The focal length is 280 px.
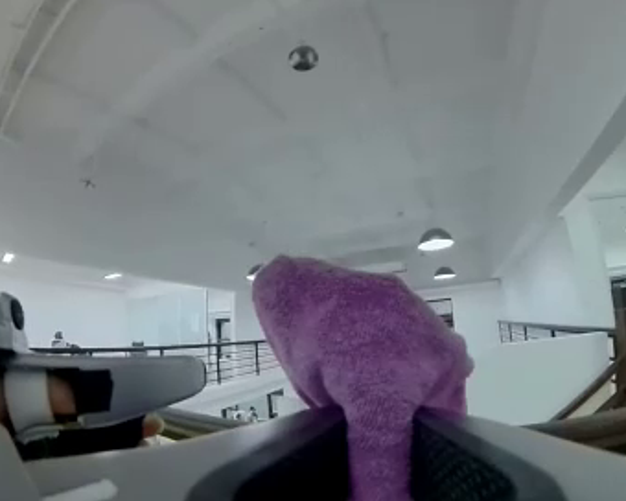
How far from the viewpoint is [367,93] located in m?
2.862

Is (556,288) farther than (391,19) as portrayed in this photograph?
Yes

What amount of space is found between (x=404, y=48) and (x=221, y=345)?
5868 mm

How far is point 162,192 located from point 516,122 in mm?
5355

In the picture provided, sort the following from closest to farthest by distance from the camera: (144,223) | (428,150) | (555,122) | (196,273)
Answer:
(555,122), (428,150), (144,223), (196,273)

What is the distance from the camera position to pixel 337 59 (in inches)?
98.55

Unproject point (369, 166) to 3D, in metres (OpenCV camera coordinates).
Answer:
(0.823, -1.296, 4.115)

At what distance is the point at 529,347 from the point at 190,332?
736.3 centimetres

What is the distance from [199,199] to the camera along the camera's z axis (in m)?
5.111

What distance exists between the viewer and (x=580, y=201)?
2.023m

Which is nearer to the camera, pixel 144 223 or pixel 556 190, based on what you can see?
pixel 556 190

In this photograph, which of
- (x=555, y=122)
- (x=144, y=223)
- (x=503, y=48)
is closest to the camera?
(x=555, y=122)

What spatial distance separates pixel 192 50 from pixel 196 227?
3.620 meters

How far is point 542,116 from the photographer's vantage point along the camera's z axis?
1.711m

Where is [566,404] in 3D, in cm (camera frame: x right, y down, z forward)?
(153.3, 97.2, 110.8)

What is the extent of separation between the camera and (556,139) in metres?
1.525

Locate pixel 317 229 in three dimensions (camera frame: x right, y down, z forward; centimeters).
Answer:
(9.6, -47.8, 628.3)

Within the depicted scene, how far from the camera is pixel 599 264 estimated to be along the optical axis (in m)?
1.801

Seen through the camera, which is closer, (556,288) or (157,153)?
(556,288)

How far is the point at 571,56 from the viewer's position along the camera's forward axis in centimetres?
103.3

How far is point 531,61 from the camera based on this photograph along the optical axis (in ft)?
5.380

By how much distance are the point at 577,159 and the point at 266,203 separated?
4742mm

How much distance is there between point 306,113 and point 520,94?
7.836ft
